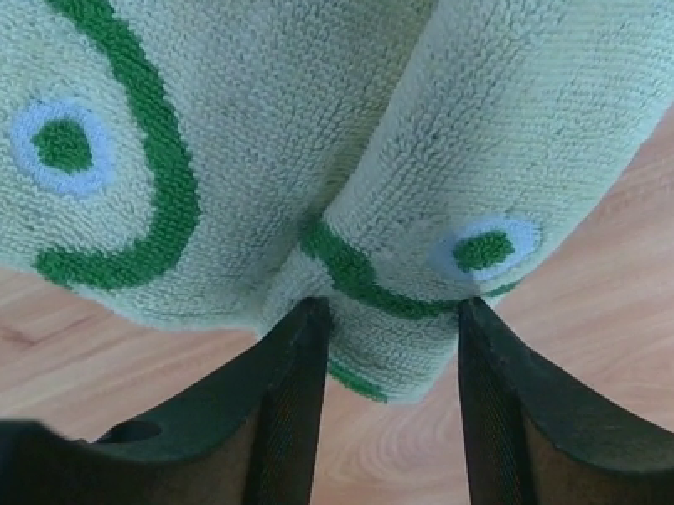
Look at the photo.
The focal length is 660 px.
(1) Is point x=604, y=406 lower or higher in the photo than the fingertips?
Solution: Lower.
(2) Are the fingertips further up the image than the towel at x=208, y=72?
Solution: No.
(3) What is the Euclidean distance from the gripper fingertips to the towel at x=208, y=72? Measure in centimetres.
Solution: 6.7 cm.
